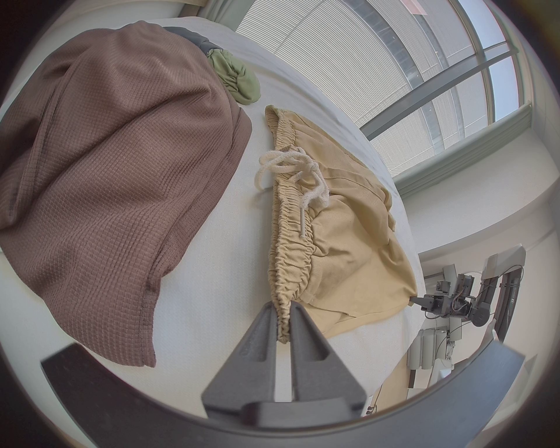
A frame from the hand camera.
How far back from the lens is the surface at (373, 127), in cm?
Maybe 110.1 cm.
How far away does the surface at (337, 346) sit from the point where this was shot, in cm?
Roughly 14.8 cm.
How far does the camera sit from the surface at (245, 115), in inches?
Somewhere near 7.4 in.
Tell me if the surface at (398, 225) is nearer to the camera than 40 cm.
No
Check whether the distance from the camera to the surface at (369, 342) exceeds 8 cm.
Yes
